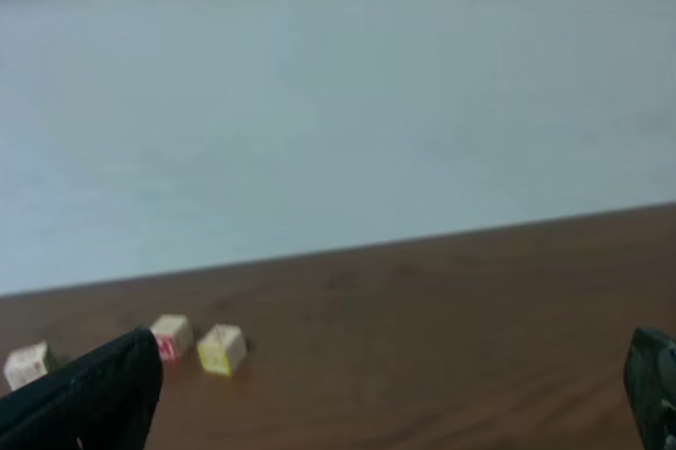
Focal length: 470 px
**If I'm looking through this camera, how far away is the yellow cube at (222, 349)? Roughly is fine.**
About 0.43 metres.

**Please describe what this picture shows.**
The picture is a blurry view of three small pale blocks on a brown wood-like surface in front of a plain light-coloured background, with dark gripper fingers at the lower edges.

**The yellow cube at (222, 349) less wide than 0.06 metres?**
Yes.

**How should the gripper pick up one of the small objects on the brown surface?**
It should close its fingers gently on two opposite sides of the object and lift it straight up.

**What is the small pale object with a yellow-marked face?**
A small block

